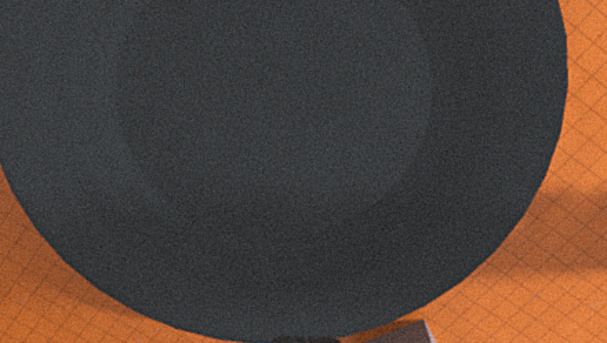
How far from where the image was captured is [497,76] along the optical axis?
1.010 feet

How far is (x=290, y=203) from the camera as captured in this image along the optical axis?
1.131 ft

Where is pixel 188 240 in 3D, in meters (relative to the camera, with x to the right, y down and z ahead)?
(-0.061, 0.036, 0.348)

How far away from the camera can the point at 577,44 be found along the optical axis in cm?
31.7

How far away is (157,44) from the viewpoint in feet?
0.993

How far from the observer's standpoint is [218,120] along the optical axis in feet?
1.055

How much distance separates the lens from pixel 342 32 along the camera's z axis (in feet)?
0.998

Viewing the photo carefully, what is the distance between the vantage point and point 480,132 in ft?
1.058

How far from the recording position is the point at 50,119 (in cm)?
30.7
